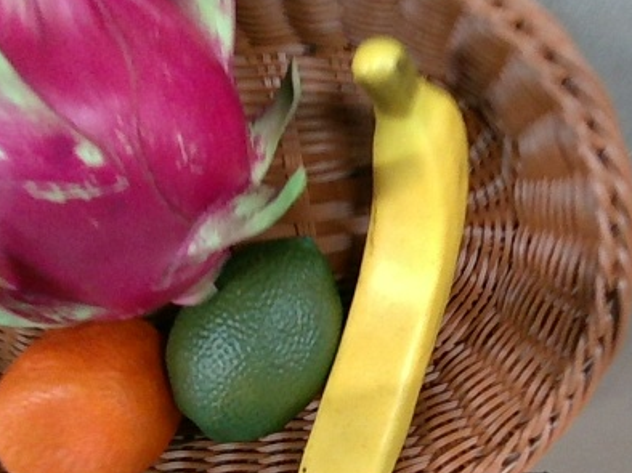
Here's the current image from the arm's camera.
Suppose a light puff of air blows the banana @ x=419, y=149 slightly toward the camera's right. Do the banana and the green fruit @ x=249, y=351 end up further apart or closer together?
a. closer together b. further apart
b. further apart

If the image were flipped so that left becomes right, which side of the green fruit @ x=249, y=351 would the banana be on, right or left?
a. left b. right
a. left

If objects were handed over in order from the top of the image to the bottom, which of the green fruit @ x=249, y=351 or the banana would be handed over last?
a. the green fruit b. the banana
a. the green fruit

Suppose you tipped the photo onto its side so its top edge faced right. Which of the banana or the green fruit @ x=249, y=351 would sit nearer the left edge?
a. the green fruit b. the banana
a. the green fruit

